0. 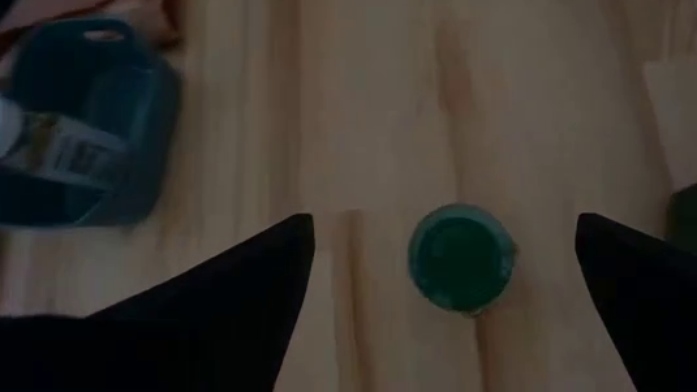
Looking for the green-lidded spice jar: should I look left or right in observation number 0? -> right
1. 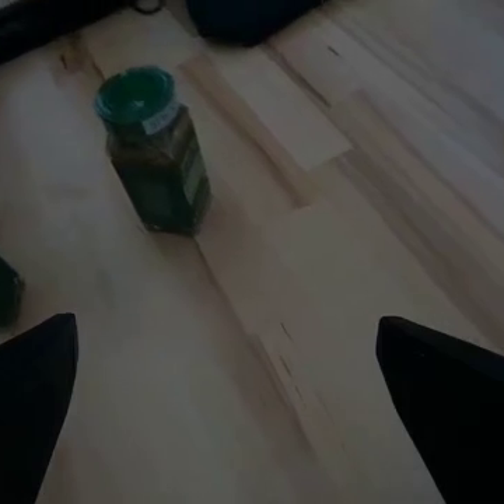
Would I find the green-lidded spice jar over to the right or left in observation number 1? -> left
